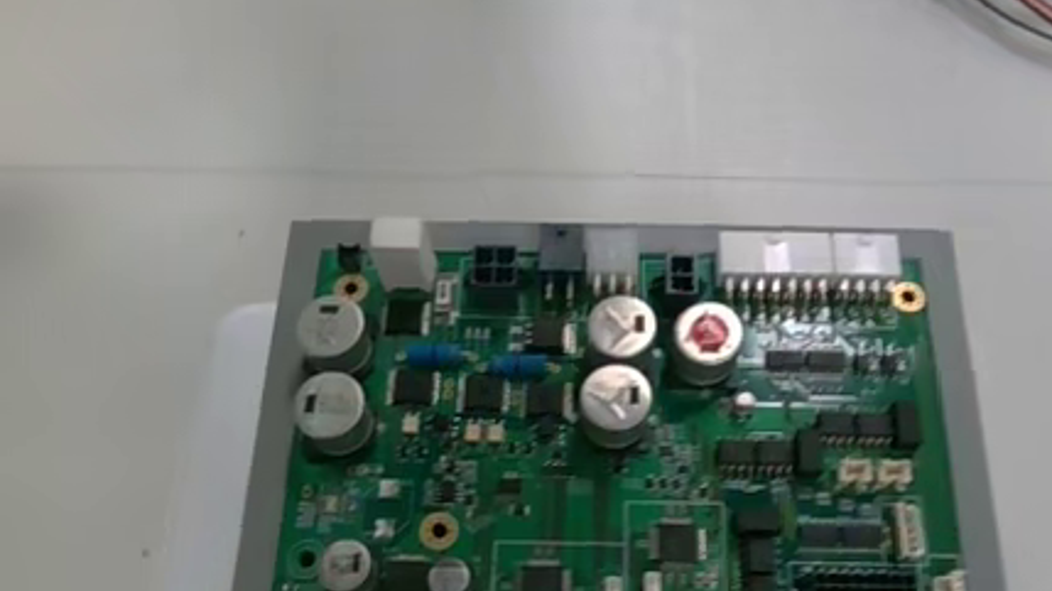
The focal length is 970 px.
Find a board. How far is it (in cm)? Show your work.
Pixel: (763, 575)
Endpoints: (283, 509), (957, 529)
Apparent span = √((957 − 283)² + (529 − 509)²) = 674 px
Real span ≈ 17.3 cm
Depth = focal length × real span / apparent span = 970 × 17.3 / 674 = 24.9 cm
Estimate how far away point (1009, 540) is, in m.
0.38
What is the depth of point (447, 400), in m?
0.26
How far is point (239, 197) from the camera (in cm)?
45.4
